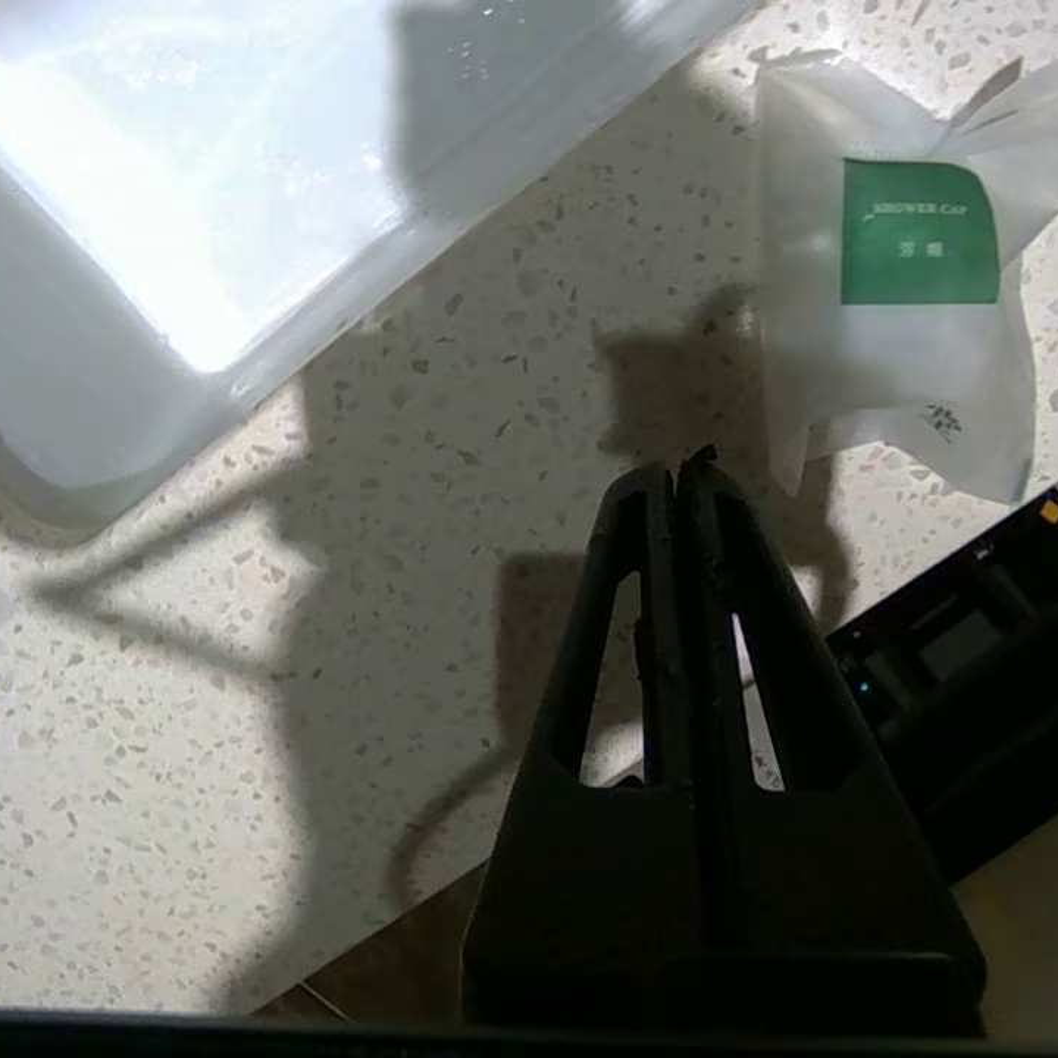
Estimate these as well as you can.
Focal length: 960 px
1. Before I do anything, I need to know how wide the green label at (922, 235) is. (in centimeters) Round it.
around 3 cm
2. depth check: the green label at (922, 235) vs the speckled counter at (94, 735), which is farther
the speckled counter
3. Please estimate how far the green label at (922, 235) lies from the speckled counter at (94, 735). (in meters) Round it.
around 0.22 m
